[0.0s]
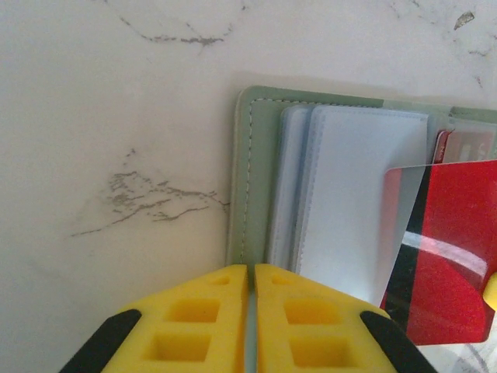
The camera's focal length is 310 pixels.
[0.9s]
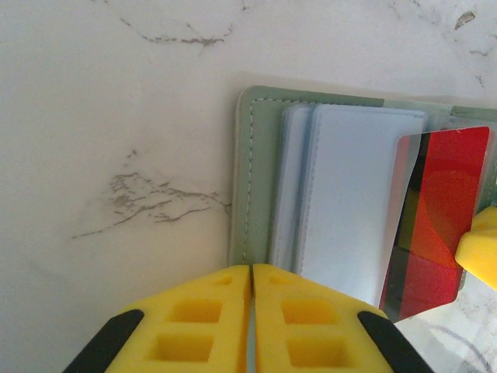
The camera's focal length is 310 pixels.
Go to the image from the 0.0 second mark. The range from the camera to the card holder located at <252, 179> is 8.5 cm.
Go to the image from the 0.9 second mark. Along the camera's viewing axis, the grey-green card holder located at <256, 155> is 8.4 cm out.
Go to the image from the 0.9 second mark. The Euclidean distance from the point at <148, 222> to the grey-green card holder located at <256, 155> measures 3.3 cm.
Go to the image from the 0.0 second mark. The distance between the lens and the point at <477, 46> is 13.4 cm.
